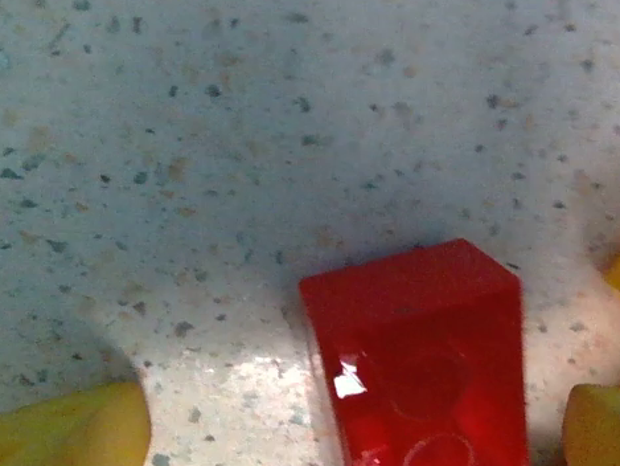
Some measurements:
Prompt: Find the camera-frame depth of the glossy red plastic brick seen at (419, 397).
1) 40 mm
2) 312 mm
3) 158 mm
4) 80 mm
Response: 4

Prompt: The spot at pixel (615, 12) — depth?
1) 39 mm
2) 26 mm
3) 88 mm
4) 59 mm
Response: 3

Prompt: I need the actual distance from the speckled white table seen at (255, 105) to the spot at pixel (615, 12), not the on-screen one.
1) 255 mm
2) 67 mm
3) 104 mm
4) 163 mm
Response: 2

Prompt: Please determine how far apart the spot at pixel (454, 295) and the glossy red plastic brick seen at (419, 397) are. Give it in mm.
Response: 17 mm

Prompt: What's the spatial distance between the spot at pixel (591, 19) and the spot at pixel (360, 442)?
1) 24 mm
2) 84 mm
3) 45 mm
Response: 2

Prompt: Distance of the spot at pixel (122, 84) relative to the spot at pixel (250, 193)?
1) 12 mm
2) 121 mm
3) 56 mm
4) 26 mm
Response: 4

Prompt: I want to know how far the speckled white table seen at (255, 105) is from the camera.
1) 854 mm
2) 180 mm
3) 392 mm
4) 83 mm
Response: 4

